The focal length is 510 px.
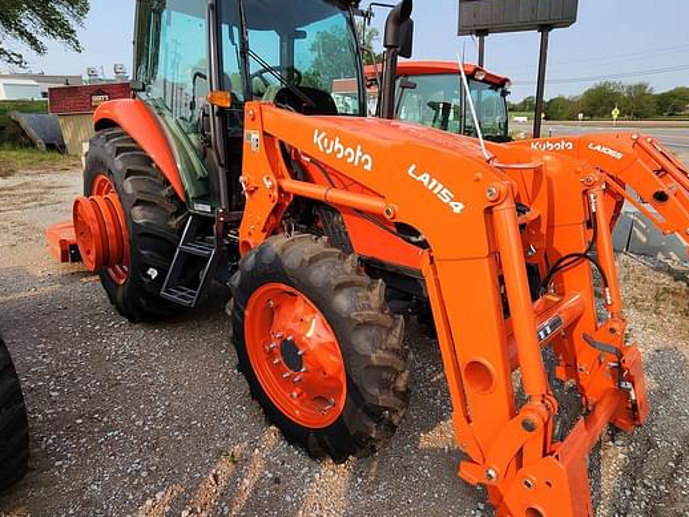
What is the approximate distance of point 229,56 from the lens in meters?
3.18

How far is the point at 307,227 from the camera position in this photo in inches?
122

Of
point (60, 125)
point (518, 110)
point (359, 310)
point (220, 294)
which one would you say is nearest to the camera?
point (359, 310)

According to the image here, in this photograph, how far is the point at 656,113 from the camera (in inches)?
2786

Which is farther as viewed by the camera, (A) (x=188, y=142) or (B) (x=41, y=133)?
(B) (x=41, y=133)

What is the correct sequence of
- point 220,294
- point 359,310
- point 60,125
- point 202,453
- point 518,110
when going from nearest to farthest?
1. point 359,310
2. point 202,453
3. point 220,294
4. point 60,125
5. point 518,110

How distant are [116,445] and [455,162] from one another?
2.23 m

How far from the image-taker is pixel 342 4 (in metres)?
3.67

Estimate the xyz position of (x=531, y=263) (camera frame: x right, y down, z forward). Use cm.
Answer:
(108, 3, 287)

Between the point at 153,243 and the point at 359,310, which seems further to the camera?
the point at 153,243

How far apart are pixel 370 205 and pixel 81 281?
12.6ft

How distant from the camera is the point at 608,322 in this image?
8.05 feet

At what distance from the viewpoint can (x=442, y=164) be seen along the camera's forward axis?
6.65 feet

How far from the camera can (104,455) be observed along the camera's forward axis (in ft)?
8.59

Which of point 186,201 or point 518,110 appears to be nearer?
point 186,201

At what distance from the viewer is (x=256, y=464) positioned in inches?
99.7

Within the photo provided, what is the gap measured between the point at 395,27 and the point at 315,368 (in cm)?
234

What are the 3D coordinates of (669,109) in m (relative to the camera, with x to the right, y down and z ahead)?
(47.68, -21.85, 72.26)

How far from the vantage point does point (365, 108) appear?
397cm

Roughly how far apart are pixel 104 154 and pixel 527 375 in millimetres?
3465

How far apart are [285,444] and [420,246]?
125 cm

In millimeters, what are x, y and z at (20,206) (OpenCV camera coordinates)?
(-5691, -917, 9188)

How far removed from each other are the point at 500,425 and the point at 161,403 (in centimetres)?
205
